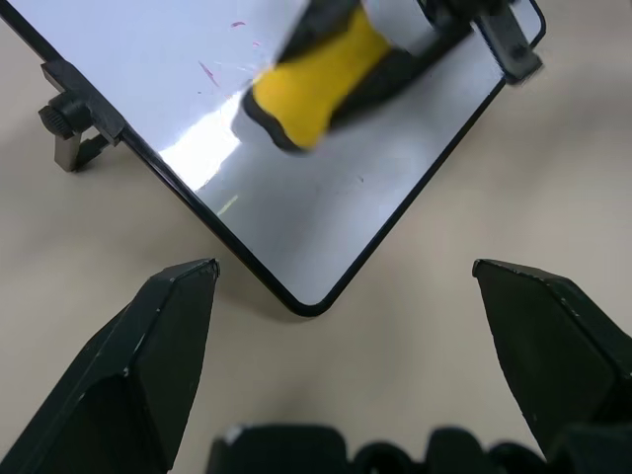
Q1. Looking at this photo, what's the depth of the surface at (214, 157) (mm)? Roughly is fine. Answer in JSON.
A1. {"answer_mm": 157}

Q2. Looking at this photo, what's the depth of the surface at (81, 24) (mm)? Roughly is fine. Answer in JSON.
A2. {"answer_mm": 140}

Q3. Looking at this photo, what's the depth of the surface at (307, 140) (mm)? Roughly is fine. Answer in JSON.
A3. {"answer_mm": 151}

